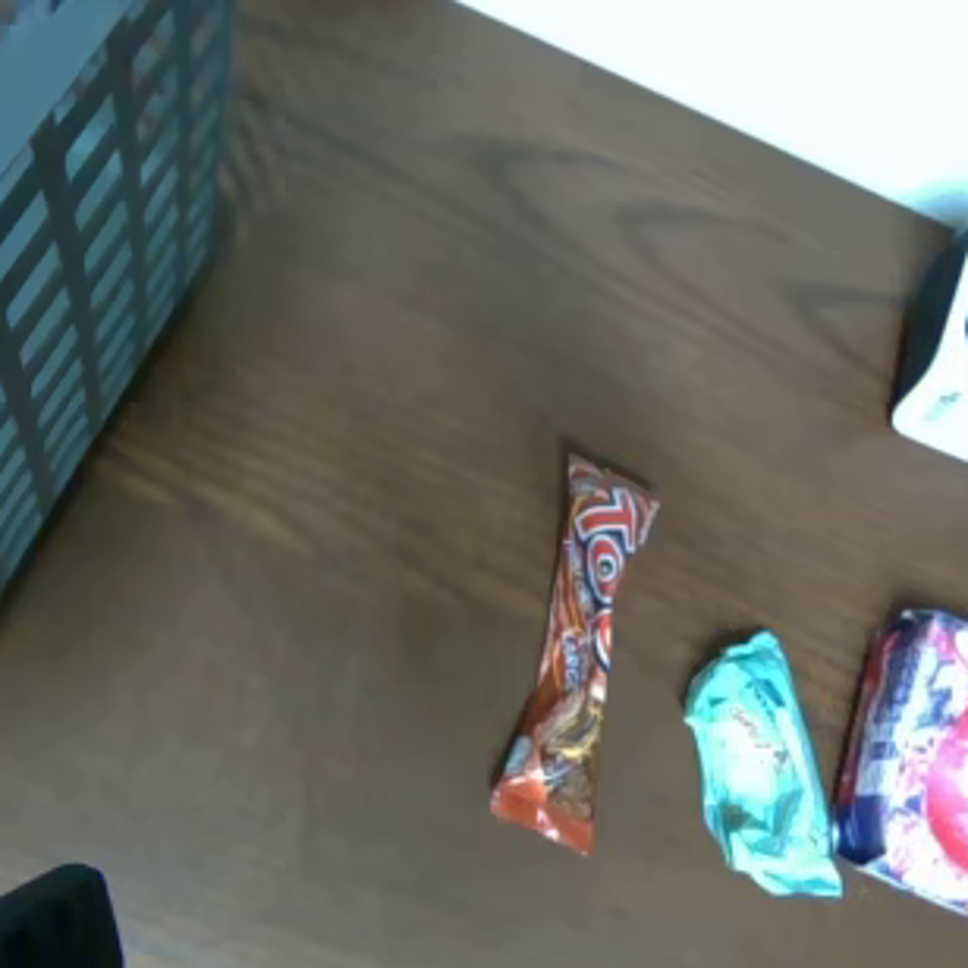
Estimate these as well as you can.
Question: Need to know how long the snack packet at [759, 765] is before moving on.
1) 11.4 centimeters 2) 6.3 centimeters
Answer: 1

